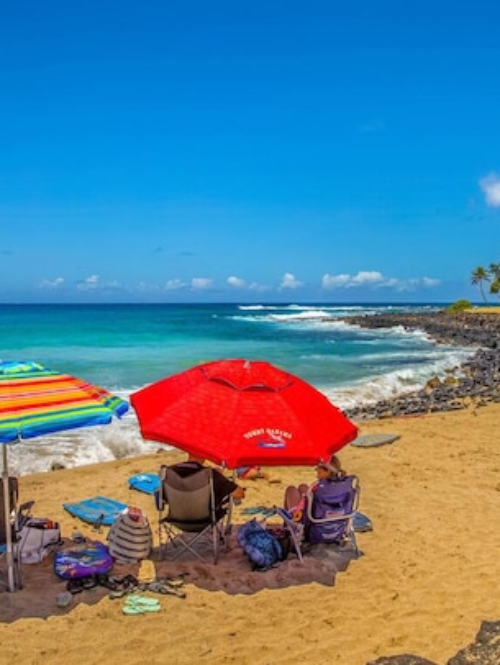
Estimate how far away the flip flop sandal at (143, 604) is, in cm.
561.7
